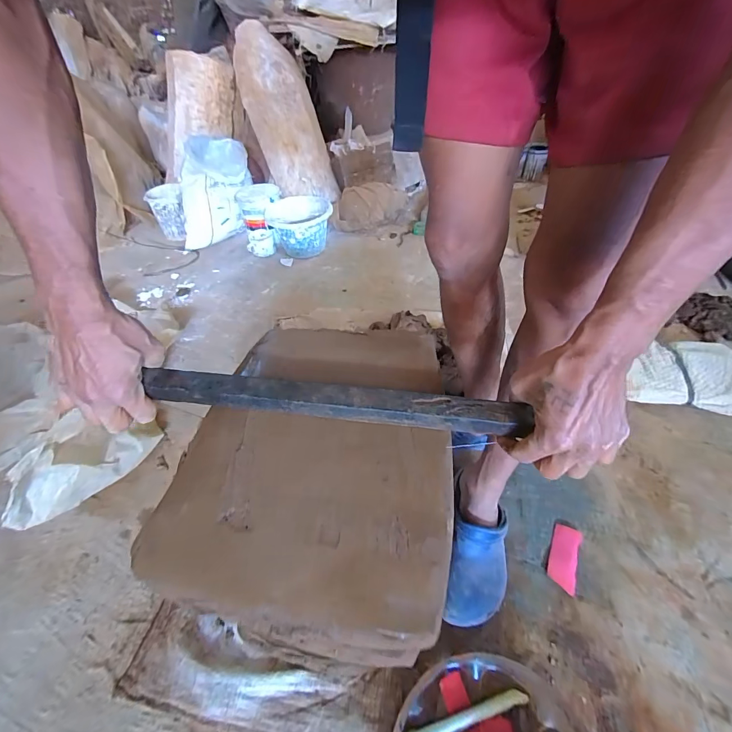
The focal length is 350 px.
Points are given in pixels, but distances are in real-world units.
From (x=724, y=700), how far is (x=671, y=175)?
2.316ft

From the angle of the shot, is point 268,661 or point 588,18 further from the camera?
point 268,661

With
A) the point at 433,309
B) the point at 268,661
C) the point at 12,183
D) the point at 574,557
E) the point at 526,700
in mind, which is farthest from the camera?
the point at 433,309

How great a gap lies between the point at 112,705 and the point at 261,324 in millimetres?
849

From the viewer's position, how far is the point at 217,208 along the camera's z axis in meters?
1.385

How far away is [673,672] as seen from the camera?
0.512 metres

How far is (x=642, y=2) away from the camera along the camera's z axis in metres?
0.274

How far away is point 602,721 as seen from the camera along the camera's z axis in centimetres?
47.9

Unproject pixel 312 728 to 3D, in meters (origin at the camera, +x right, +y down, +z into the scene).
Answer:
(-0.075, 0.505, 0.487)

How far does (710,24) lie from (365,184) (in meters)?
1.395

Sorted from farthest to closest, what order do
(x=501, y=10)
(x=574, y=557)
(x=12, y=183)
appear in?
(x=574, y=557) > (x=501, y=10) > (x=12, y=183)

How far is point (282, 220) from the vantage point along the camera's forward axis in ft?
4.115

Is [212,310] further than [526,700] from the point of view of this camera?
Yes

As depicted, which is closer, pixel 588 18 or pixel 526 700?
pixel 588 18

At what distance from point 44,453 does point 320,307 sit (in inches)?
29.02

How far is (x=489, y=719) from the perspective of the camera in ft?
1.547

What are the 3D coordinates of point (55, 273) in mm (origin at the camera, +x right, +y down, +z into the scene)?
(-274, -82, 309)

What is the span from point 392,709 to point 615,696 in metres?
0.316

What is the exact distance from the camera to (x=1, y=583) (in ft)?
2.068

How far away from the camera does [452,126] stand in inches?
15.38

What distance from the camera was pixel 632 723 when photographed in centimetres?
47.6

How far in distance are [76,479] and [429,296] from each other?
1.023 m

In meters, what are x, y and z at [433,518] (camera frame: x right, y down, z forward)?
(0.059, 0.133, 0.306)
